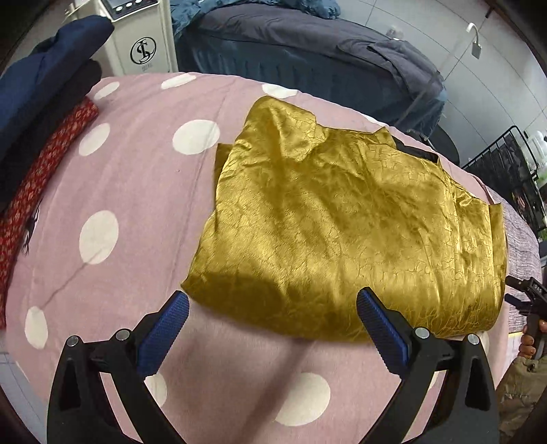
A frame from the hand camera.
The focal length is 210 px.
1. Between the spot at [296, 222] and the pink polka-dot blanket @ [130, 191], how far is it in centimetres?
20.7 cm
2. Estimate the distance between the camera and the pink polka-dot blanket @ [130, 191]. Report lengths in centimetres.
21.3 cm
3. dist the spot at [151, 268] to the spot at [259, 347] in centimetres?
13.3 cm
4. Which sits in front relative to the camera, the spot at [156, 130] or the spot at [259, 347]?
The spot at [259, 347]
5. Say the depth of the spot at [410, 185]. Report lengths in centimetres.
20.1 cm
